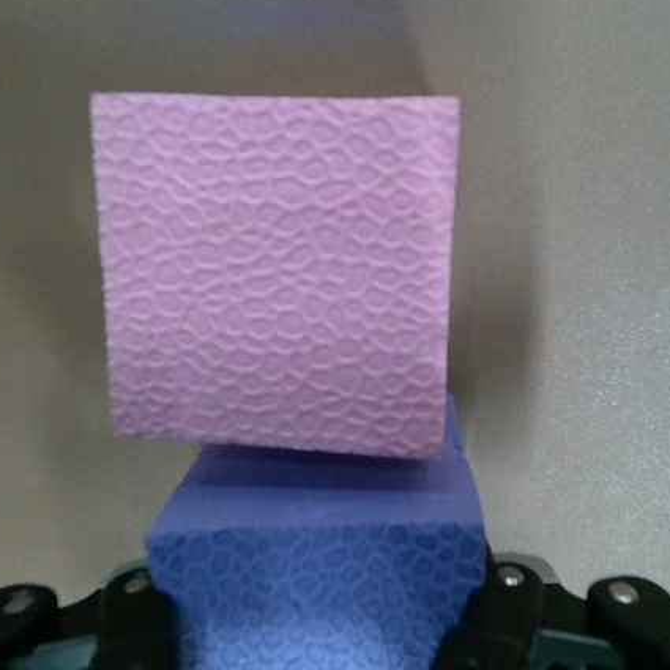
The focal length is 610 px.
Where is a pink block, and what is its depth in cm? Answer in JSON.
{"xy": [275, 227], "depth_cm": 10.0}
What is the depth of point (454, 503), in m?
0.110
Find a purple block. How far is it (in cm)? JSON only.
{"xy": [317, 560], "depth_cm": 10.6}
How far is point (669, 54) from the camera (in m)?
0.144
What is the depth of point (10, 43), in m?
0.163
